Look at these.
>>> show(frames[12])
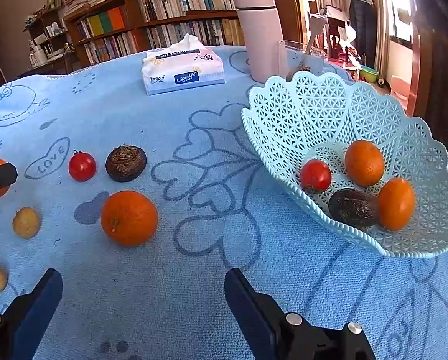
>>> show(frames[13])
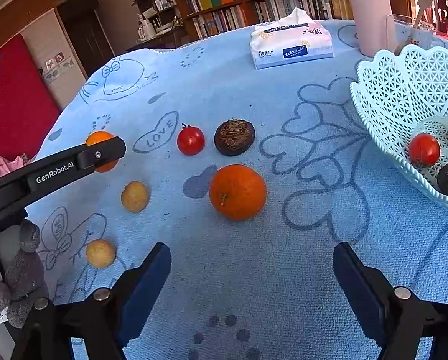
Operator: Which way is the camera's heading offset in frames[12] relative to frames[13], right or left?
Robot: right
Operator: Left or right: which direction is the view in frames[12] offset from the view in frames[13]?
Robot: right
